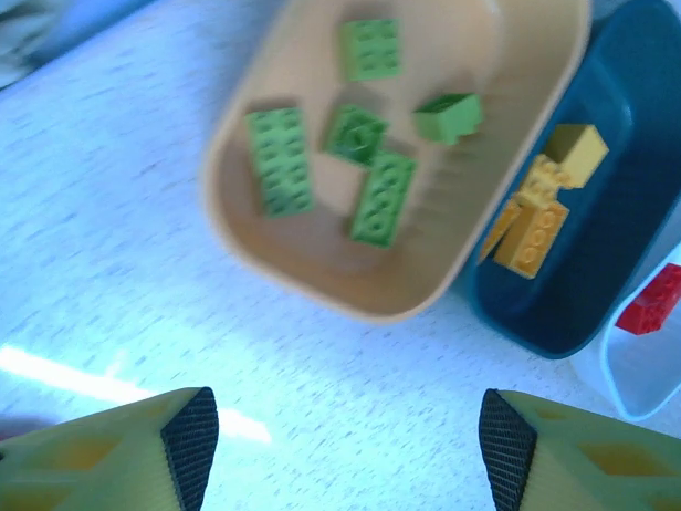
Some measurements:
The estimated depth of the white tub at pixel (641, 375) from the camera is 45 centimetres.
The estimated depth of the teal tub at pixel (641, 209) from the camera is 35 centimetres.
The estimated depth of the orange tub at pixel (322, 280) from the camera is 26 centimetres.
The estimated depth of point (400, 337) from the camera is 35 centimetres.
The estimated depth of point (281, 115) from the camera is 25 centimetres.
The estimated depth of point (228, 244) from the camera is 20 centimetres.
